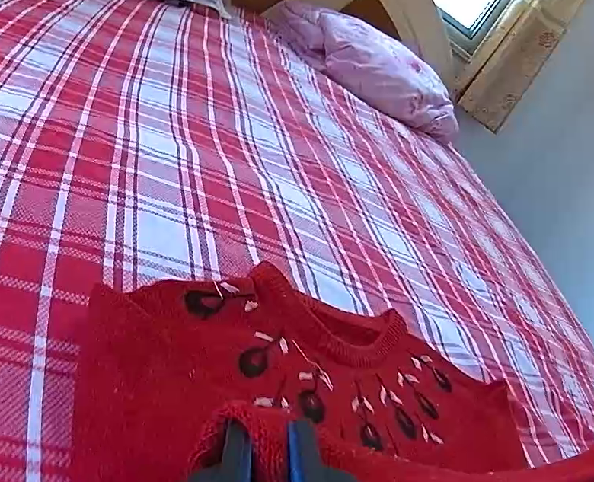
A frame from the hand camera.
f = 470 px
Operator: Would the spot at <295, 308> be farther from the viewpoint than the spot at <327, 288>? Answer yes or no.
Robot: no
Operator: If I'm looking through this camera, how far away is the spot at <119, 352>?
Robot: 241 mm
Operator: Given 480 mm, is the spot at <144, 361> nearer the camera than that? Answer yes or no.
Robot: yes
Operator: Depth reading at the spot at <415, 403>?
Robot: 380 mm
